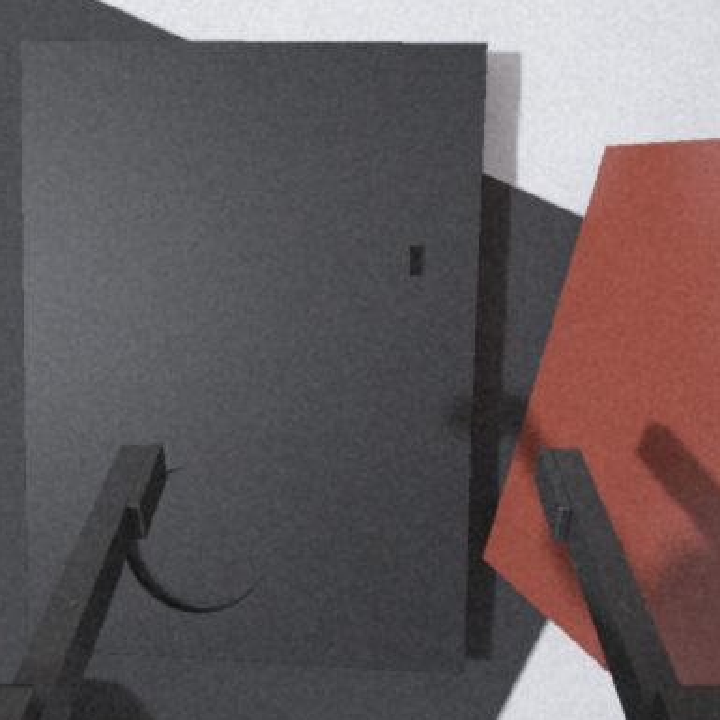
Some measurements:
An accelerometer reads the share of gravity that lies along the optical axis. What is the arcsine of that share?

82°.

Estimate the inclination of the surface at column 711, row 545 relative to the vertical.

27°.

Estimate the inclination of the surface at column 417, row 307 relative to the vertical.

90°.

